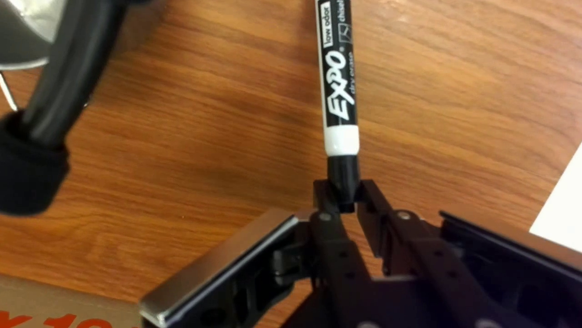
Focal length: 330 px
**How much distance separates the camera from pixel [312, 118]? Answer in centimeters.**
Its depth is about 20.5 cm.

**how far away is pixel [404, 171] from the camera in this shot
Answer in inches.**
Roughly 8.6 in from the viewpoint.

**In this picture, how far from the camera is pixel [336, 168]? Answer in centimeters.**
15.8 cm, roughly.

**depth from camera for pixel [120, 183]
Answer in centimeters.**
Depth: 21.2 cm.

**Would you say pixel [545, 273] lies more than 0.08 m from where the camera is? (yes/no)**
yes

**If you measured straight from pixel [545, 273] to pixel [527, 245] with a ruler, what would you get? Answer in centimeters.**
Straight line: 1.0 cm.

